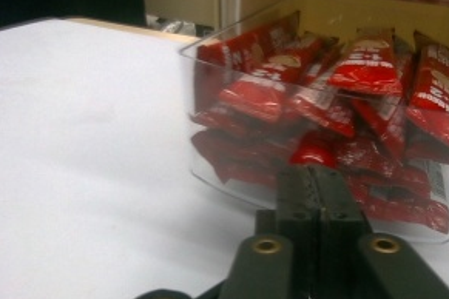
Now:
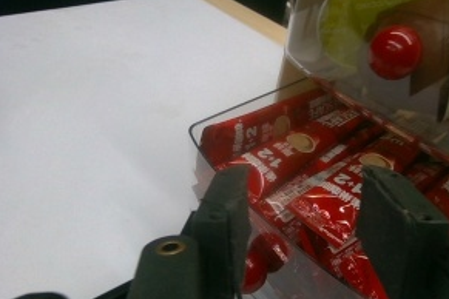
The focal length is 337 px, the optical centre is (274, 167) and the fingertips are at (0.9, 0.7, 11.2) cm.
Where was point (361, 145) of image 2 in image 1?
[334, 57]
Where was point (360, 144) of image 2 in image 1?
[334, 55]
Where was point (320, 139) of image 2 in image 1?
[300, 56]
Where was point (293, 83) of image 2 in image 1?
[258, 13]
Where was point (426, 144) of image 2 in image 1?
out of view
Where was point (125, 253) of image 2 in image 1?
[132, 258]
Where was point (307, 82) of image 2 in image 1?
[270, 11]
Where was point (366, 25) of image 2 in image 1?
out of view
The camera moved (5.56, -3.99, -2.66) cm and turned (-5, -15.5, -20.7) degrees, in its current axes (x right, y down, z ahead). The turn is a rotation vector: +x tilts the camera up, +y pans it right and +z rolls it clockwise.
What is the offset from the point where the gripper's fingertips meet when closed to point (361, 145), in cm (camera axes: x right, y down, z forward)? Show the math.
In image 1: (334, 57)
Lens distortion: small
Corrected for the turn = (334, 57) rotated by (5, 15.5, 20.7) degrees = (485, 60)
Shift in x = 485 - 361 = 124 px
Pixels from centre = 485 - 274 = 211 px
Depth = (focal length × move right - pixels from centre × move ahead) / shift = (337 × 5.56 - 211 × (-2.66)) / 124 = (1873.72 - (-561.26)) / 124 = 2434.98 / 124 = 19.6 cm
Right of the camera = (x - centre x) × depth / focal length = (361 - 274) × 19.6 / 337 = 5.1 cm
Down from the camera = (y - centre y) × depth / focal length = (145 - 167) × 19.6 / 337 = -1.3 cm
Offset = (right, down, depth) - fingertips = (5.1, -1.3, 19.6) - (0.9, 0.7, 11.2) = (4.2, -2.0, 8.4) cm
Between the fingers? no
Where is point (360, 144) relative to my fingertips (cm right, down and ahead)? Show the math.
In image 1: (334, 55)
Lens distortion: small
Corrected for the turn = (334, 55) rotated by (5, 15.5, 20.7) degrees = (486, 58)
Shift in x = 486 - 360 = 126 px
Pixels from centre = 486 - 274 = 212 px
Depth = (focal length × move right - pixels from centre × move ahead) / shift = (337 × 5.56 - 212 × (-2.66)) / 126 = (1873.72 - (-563.92)) / 126 = 2437.64 / 126 = 19.3 cm
Right of the camera = (x - centre x) × depth / focal length = (360 - 274) × 19.3 / 337 = 4.9 cm
Down from the camera = (y - centre y) × depth / focal length = (144 - 167) × 19.3 / 337 = -1.3 cm
Offset = (right, down, depth) - fingertips = (4.9, -1.3, 19.3) - (0.9, 0.7, 11.2) = (4.0, -2.0, 8.1) cm
Between the fingers? no
